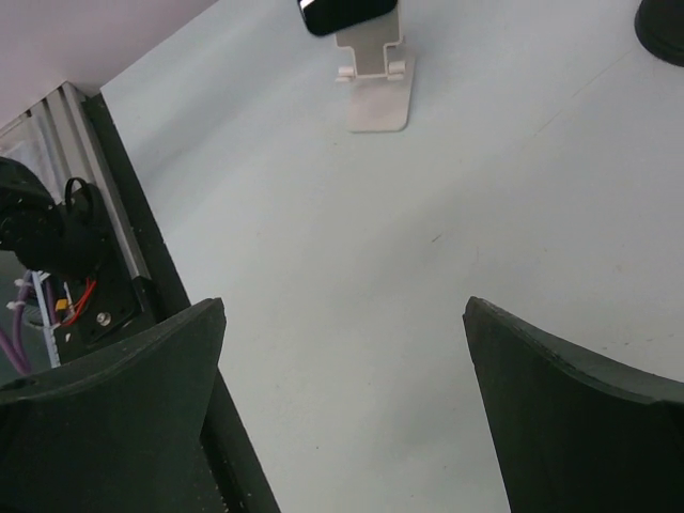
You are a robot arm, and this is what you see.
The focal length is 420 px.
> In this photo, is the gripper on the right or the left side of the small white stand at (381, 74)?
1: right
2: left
2
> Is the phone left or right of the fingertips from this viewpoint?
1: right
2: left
2
